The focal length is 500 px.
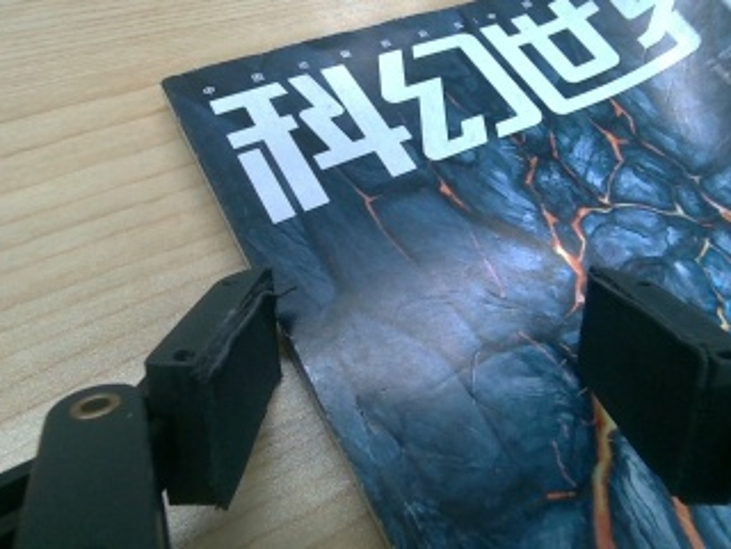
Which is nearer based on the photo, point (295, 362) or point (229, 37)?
point (295, 362)

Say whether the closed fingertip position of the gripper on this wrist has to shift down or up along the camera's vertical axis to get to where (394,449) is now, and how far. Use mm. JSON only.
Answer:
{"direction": "down", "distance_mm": 27}

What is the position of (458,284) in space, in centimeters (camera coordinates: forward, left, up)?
(11.4, -2.1, -0.2)

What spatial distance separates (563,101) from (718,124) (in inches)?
1.96

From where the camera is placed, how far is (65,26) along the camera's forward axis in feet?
0.48

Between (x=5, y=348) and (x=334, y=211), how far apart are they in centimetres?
7.5

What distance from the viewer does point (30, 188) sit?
0.12 meters

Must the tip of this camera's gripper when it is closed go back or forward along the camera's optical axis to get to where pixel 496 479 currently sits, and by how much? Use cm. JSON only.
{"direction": "back", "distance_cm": 1.8}

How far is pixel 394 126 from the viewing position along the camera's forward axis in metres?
0.13

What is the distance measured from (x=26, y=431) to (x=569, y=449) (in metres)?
0.11

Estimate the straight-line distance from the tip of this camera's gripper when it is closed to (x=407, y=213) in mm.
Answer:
24

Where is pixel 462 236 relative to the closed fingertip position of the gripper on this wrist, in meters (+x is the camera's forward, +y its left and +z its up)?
(0.006, -0.011, 0.017)

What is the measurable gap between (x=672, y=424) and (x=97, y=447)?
76 mm

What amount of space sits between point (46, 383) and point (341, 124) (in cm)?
9.0

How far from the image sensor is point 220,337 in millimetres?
70

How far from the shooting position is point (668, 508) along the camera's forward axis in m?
0.10

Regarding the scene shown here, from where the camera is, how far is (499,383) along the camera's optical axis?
0.10m

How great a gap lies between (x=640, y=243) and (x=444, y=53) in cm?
7.8

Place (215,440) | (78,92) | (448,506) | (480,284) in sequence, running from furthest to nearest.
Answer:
(78,92), (480,284), (448,506), (215,440)

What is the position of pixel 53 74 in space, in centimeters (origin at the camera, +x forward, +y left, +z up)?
(13.8, 8.6, 5.5)

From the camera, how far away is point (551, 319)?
112 mm

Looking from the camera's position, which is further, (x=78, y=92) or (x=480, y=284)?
(x=78, y=92)

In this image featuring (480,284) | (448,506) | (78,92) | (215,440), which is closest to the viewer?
(215,440)

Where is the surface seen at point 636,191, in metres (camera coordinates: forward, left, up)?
(0.132, -0.074, 0.023)

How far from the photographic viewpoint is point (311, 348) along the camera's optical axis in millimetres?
104

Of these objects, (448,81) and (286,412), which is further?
(448,81)

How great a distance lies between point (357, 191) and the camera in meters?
0.12
